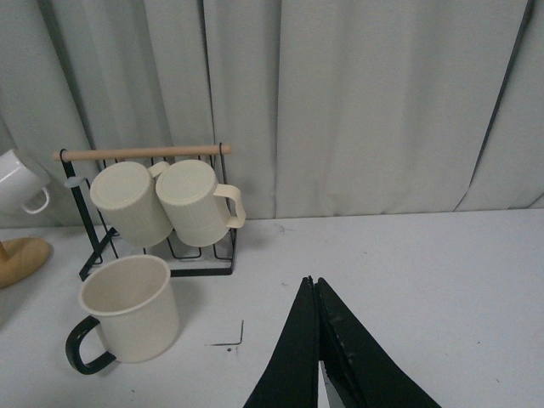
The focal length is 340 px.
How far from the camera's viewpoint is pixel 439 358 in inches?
14.76

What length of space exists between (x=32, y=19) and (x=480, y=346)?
68.1cm

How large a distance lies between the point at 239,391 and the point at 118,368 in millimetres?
140

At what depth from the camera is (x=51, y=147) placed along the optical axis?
52.0cm

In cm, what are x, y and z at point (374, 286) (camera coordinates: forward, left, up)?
(47.7, -14.4, -11.0)

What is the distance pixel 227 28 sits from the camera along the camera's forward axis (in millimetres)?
436

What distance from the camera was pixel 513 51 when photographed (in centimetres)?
46.8

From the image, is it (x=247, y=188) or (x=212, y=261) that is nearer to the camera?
(x=212, y=261)

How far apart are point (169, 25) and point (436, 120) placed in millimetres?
406

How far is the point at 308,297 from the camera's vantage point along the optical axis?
8.7 centimetres

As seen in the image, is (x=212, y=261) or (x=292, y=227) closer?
(x=212, y=261)

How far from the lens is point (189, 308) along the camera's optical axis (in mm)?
449

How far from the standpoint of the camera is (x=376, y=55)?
467 millimetres

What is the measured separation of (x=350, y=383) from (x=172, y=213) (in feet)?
1.252

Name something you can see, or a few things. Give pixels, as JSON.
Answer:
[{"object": "cup", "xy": [130, 308]}]

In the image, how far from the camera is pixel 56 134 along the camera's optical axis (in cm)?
50.9

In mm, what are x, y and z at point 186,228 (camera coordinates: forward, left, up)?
(439, 111, -26)

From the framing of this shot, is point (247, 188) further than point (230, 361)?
Yes
